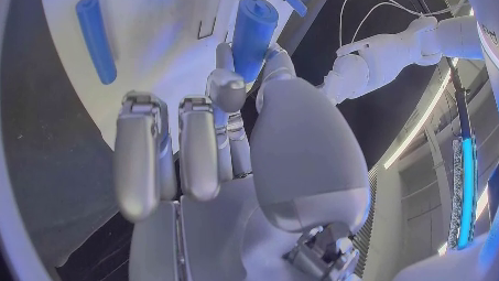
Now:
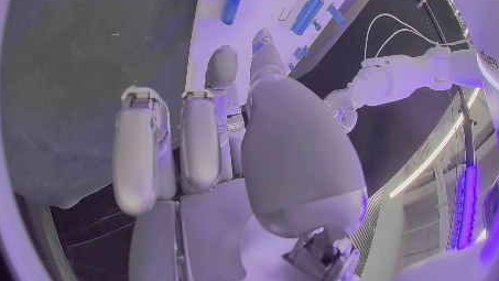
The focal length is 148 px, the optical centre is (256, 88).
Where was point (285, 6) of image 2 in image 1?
[206, 18]
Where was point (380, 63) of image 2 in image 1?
[358, 48]
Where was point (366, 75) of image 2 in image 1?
[342, 67]
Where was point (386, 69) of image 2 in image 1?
[365, 55]
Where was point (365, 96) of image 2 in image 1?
[343, 92]
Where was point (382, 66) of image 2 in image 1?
[361, 52]
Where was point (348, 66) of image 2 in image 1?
[325, 52]
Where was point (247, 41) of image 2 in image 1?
[168, 78]
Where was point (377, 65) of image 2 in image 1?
[354, 52]
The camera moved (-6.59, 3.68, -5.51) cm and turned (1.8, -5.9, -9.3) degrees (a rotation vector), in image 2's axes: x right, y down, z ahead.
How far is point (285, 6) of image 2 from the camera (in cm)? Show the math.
In image 1: (206, 18)
Lens distortion: too large to triangulate
Estimated depth ~ 19.3 cm
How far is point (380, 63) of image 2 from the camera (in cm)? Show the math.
In image 1: (358, 48)
Lens distortion: too large to triangulate
Estimated depth ~ 34.2 cm
